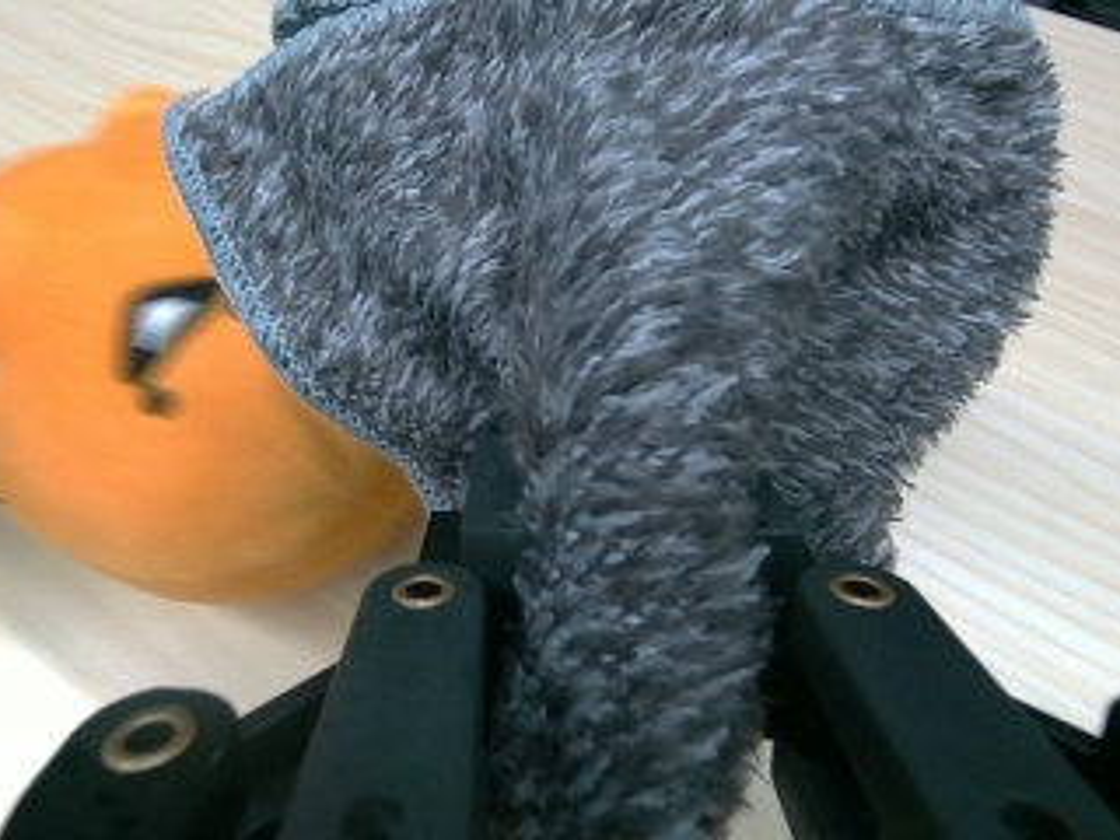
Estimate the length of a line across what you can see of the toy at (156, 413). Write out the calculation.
Real size ~ 12.1 cm
Edge pixels: (5, 162), (267, 596)
Size in the image = sqrt((267 - 5)**2 + (596 - 162)**2) = 507 px
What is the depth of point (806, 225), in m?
0.08
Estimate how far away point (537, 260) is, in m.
0.08
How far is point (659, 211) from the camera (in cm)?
7.6
